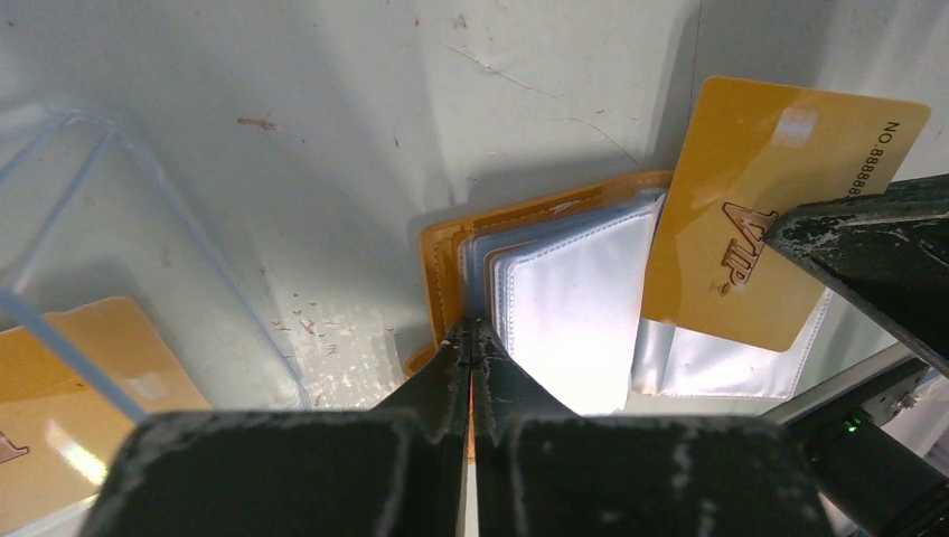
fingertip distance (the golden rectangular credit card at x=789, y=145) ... 11 centimeters
